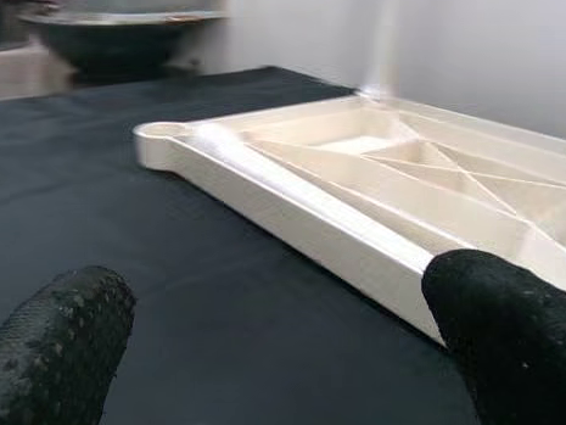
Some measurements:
Q1. Relative to the camera, is pixel [43, 52] nearer than pixel [401, 348]?
A1. nope

Q2. I'd like the distance from the camera to pixel [89, 400].
A2. about 3.0 inches

Q3. At what distance from the camera does pixel [314, 150] appear?
A3. about 18.0 inches

Q4. Depth estimate for pixel [237, 127], please.
A4. about 20.1 inches

Q5. camera to pixel [284, 168] distance pls
A5. about 15.9 inches

Q6. Pixel [224, 288] is how far from the camera?
A6. about 12.5 inches

Q7. Compute the norm of the vector from pixel [89, 400] to pixel [314, 150].
A7. about 15.6 inches

